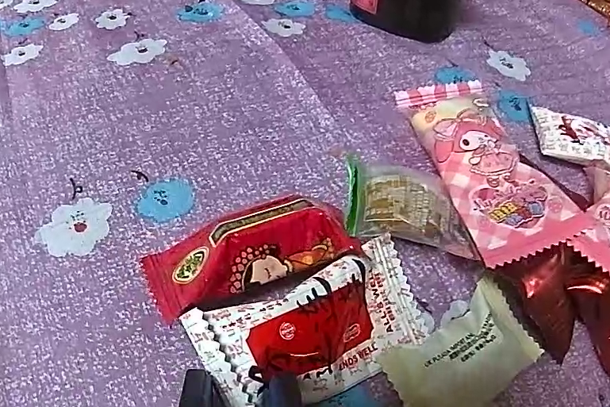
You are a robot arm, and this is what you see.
To move the red-and-white packet located at (514,213) away from the middle of the image, do I slide it left or right? -> right
To start with the rightmost of the two items in the image, which should the arm pick up, the white-red packet located at (324,334) or the red-and-white packet located at (514,213)? -> the red-and-white packet
